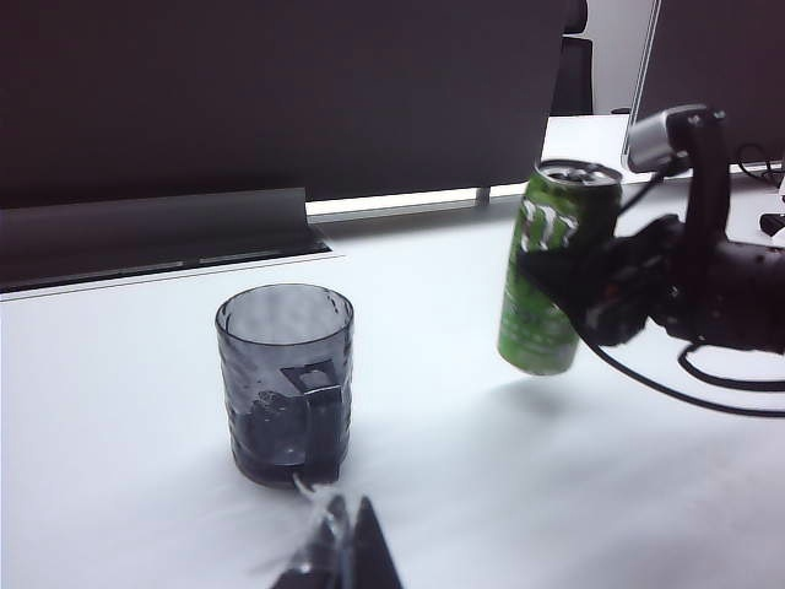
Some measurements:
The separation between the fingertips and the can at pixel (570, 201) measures 28 centimeters.
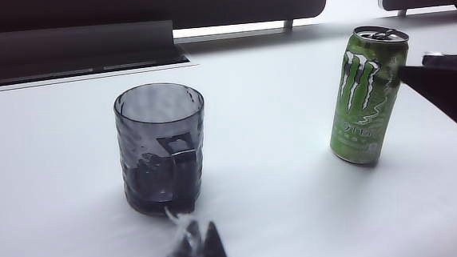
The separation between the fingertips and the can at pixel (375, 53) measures 29 centimeters.
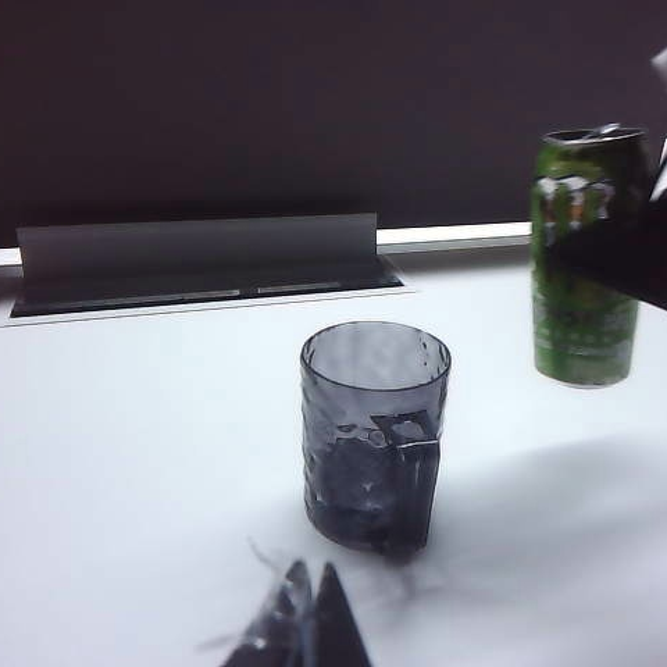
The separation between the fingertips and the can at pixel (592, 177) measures 28 centimeters.
